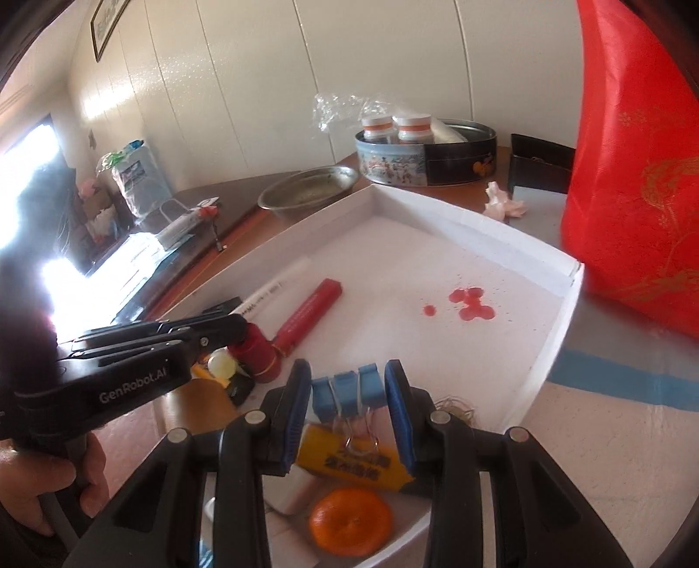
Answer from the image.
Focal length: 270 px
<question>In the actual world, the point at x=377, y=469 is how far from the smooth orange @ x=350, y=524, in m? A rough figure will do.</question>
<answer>about 0.03 m</answer>
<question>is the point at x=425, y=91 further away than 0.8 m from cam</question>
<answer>nope</answer>
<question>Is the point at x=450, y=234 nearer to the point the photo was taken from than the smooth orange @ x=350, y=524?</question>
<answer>nope</answer>
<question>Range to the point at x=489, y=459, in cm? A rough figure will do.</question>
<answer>about 6 cm</answer>
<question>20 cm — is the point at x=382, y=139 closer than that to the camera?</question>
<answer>nope</answer>
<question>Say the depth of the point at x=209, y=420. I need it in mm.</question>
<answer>about 128 mm</answer>
